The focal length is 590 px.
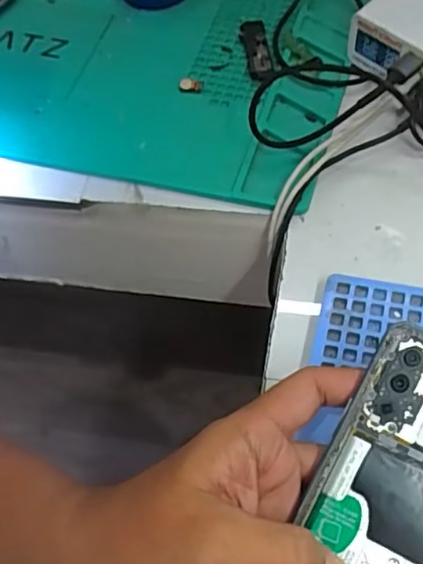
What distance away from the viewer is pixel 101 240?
44.6 cm

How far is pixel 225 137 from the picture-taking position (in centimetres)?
42.5

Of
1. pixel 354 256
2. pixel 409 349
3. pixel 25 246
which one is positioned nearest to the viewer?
pixel 409 349

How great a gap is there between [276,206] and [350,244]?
5.2 cm

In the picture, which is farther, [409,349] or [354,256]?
[354,256]

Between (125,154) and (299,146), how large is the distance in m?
0.12

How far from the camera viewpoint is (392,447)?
246 mm

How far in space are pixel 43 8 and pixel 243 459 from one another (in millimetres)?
436

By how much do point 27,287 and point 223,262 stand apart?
0.90 m

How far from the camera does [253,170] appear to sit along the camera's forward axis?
15.87 inches

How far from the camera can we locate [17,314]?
1261mm

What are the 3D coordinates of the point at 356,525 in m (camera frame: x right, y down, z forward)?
(0.063, 0.106, 0.240)

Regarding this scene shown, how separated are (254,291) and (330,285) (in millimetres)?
130

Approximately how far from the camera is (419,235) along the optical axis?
36.8cm

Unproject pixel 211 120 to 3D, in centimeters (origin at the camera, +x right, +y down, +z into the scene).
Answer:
(0.3, -10.9, 43.6)

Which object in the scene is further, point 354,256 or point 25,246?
point 25,246

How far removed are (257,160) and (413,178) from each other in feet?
0.34

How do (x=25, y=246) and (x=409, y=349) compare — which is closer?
(x=409, y=349)

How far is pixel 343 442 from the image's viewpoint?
25.0 centimetres

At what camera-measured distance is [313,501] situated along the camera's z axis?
246 millimetres

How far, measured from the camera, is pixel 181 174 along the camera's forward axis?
1.343ft

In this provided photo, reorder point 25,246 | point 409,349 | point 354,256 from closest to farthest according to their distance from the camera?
point 409,349 → point 354,256 → point 25,246

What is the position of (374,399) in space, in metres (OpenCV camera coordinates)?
(0.073, 0.053, 0.254)
